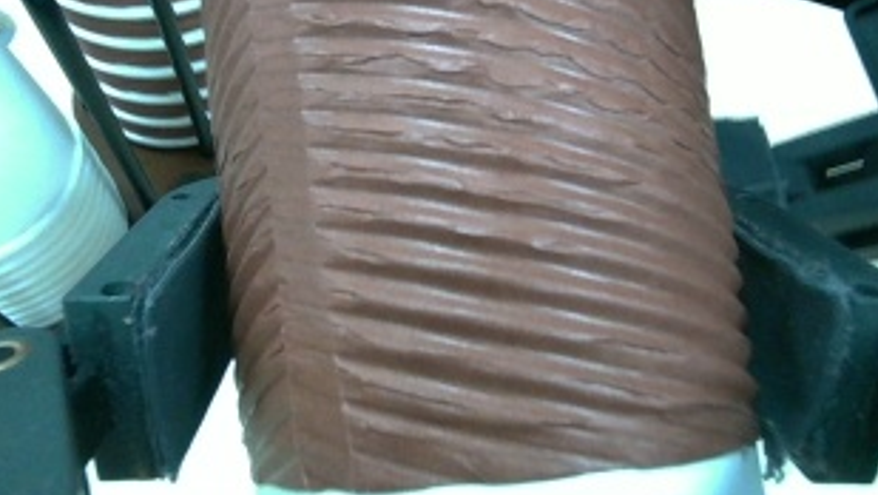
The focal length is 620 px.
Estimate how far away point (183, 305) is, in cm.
7.4
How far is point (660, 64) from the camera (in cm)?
7.1
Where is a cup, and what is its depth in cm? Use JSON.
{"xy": [458, 115], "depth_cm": 6.1}
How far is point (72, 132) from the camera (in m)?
0.207
